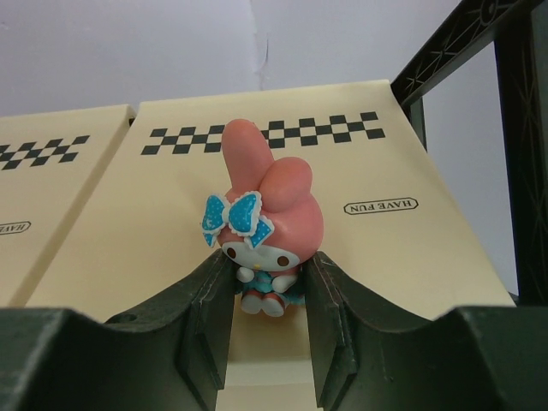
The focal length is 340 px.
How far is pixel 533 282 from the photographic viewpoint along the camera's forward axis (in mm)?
148

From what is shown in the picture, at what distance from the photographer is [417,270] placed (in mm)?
154

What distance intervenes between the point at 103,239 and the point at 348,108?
0.21 metres

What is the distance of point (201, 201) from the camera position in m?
0.20

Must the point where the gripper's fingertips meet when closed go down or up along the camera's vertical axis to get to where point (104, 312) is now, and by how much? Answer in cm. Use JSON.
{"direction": "down", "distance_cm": 2.9}

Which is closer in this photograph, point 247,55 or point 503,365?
point 503,365

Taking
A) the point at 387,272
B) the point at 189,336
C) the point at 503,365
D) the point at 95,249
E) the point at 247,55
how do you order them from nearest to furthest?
the point at 503,365 < the point at 189,336 < the point at 387,272 < the point at 95,249 < the point at 247,55

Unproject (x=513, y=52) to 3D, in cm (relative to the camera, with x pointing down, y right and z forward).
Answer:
(-6.7, 10.7, 14.7)

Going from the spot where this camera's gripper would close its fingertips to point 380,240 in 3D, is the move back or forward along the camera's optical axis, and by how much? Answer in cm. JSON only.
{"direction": "forward", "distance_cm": 2.1}

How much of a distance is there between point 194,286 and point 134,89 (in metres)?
0.49

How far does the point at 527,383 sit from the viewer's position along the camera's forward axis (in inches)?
1.13

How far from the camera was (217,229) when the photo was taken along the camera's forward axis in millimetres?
117

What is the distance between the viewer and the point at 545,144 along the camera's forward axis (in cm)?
13.7

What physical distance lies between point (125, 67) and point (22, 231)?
0.36 m

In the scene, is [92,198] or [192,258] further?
[92,198]

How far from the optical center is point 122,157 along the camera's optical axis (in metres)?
0.25

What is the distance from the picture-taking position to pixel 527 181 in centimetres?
14.5

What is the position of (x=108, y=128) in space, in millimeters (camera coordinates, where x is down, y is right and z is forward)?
(-65, -140, 286)

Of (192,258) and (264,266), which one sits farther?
(192,258)

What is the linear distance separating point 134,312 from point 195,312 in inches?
0.56

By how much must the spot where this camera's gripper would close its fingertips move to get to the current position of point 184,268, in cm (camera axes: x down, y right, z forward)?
(1.3, -4.0, 1.6)

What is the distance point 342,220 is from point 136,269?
4.29 inches

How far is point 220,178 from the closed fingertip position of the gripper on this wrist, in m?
0.09

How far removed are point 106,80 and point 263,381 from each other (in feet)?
1.61

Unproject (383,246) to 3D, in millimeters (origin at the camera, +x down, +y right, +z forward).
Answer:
(21, 55, 167)

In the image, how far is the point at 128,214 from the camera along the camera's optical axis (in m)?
0.20

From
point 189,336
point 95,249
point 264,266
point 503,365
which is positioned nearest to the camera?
point 503,365
